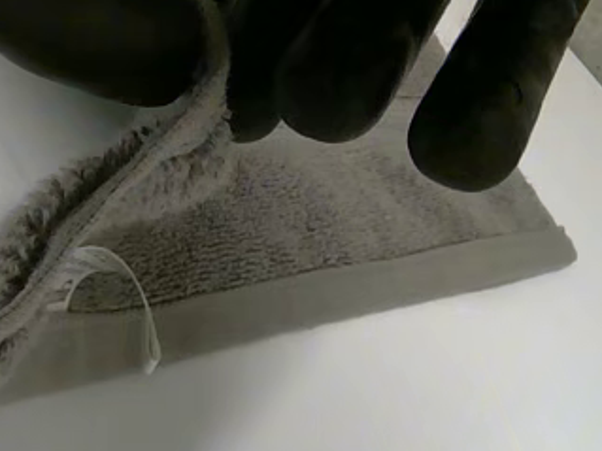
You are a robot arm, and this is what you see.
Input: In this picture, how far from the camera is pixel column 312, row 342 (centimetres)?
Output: 32.6 centimeters
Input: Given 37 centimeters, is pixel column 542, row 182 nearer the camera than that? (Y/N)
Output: N
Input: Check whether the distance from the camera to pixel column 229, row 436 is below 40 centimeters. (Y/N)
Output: Y
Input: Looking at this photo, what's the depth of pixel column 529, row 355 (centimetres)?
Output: 40.3 centimeters
